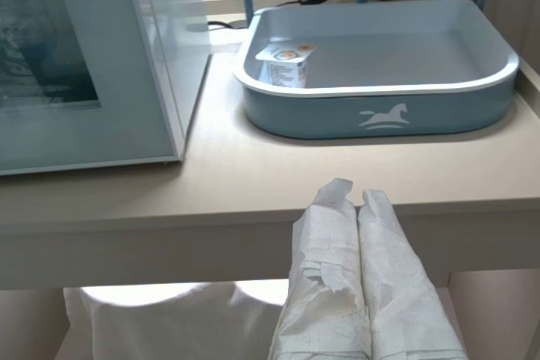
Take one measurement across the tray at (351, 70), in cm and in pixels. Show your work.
True size ~ 32.9 cm
Edges: (235, 75), (518, 63)
Apparent size = sqrt((518 - 235)**2 + (75 - 63)**2) = 283 px
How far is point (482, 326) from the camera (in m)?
0.81
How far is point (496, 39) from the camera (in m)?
0.63
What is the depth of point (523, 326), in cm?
63.2
